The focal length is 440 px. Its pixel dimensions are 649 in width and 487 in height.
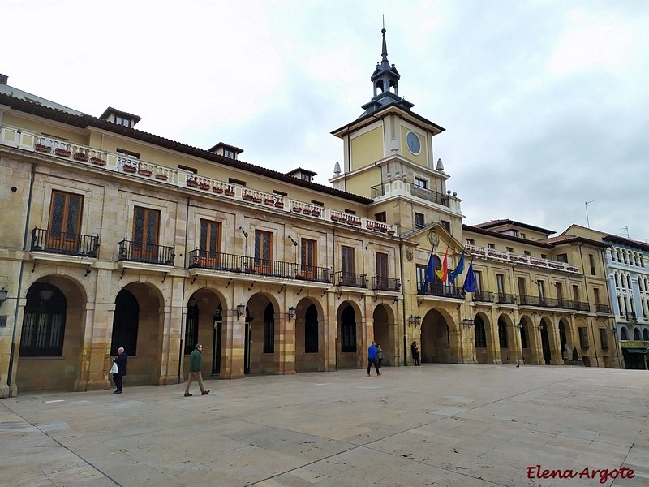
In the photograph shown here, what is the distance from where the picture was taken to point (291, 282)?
22266 mm

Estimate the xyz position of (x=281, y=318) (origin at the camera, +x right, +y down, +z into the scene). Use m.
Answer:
(-2.15, 3.79, 22.31)

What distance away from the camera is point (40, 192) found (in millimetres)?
16188

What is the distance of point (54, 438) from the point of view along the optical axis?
776 cm

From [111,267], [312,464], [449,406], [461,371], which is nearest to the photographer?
[312,464]

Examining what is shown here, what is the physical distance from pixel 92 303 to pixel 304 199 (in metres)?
14.1

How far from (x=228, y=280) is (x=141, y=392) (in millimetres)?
6439

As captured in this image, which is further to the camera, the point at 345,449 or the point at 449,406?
the point at 449,406

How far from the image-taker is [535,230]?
160 feet

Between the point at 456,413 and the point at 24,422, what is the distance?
934 centimetres

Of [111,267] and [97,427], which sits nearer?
[97,427]

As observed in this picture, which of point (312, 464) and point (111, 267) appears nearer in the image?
point (312, 464)

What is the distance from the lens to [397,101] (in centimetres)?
3706

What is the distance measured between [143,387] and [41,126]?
37.8 ft

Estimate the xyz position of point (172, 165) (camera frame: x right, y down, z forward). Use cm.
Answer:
(-748, -385, 2172)

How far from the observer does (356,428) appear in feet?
26.9

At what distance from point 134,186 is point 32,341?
23.2ft

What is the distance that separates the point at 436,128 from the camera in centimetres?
3569

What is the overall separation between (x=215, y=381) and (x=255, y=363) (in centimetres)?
477

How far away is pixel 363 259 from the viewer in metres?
27.3

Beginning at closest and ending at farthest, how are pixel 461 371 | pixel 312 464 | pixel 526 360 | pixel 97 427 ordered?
pixel 312 464 < pixel 97 427 < pixel 461 371 < pixel 526 360

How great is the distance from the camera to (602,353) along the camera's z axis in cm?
4384

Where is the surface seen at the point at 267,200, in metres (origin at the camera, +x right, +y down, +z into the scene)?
(-2.95, -2.24, 22.81)
